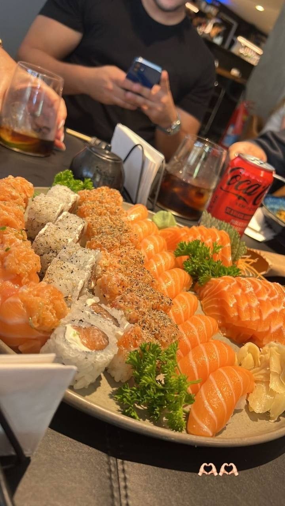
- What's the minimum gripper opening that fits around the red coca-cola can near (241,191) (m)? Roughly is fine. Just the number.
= 0.06
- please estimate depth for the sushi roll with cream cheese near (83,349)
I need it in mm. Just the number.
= 367
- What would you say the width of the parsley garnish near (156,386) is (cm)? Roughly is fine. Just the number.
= 6
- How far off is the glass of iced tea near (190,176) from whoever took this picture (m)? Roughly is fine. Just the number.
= 0.68
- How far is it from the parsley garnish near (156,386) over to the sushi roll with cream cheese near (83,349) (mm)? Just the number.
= 61
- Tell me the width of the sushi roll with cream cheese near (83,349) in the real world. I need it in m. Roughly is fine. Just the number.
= 0.05
